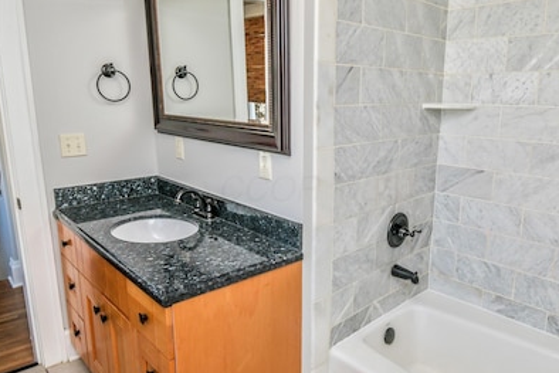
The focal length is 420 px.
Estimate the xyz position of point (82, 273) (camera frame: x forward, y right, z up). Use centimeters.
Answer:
(194, -86, -38)

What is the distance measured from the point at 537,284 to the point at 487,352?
383mm

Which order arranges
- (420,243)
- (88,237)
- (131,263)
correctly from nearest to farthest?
(131,263) → (88,237) → (420,243)

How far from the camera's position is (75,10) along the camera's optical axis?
2082 mm

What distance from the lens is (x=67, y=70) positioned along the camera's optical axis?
2108 millimetres

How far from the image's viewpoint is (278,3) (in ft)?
4.81

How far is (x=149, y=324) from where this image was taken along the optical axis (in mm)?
1395

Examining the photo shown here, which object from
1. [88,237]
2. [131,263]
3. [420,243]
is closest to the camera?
[131,263]

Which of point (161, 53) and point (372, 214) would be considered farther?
point (161, 53)

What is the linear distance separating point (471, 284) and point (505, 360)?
38 centimetres

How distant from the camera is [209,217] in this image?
1.98 m

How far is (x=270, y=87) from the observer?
1569mm

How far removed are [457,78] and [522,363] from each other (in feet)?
4.33

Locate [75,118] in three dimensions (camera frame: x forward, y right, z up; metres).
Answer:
(2.17, -1.00, 0.34)

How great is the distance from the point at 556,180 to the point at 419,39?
2.75 ft

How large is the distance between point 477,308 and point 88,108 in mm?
2192

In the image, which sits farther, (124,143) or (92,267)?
(124,143)

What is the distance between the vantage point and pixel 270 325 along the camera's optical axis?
1537 mm

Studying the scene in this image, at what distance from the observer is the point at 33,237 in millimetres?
2130

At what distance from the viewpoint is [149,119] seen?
240 centimetres

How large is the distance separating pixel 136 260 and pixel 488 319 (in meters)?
1.59

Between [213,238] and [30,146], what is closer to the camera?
[213,238]

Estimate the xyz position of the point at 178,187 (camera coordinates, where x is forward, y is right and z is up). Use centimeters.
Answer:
(229, -53, -1)
